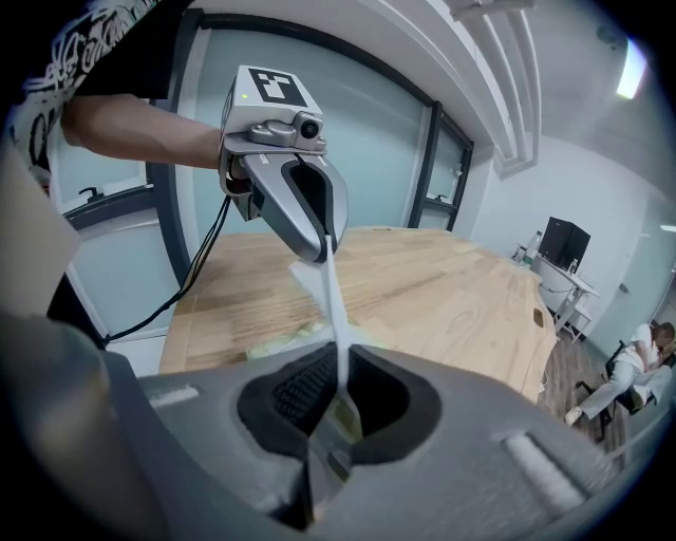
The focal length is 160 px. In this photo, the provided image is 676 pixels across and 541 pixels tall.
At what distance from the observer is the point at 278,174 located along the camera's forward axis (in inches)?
4.40

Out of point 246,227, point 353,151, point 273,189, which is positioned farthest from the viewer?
point 353,151

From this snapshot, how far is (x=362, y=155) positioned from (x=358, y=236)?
711 mm

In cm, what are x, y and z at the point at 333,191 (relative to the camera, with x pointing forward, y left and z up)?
(13.8, 0.7, 6.8)

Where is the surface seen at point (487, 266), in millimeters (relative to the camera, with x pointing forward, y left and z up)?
(518, -595, -1)

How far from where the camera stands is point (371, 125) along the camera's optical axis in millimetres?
852

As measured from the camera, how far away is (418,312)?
10.11 inches

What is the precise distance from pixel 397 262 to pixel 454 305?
0.188 meters

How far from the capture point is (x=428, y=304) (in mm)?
277

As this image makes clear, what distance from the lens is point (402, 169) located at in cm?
115.3

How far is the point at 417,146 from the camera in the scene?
110.7 centimetres

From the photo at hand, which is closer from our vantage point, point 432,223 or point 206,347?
point 206,347

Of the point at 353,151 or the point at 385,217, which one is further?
the point at 385,217

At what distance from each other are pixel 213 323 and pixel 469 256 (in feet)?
2.811

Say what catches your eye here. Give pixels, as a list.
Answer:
- wet wipe (333,308)

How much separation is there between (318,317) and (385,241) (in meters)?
0.447

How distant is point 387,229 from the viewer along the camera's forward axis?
76.2 centimetres

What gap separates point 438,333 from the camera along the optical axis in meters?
0.215
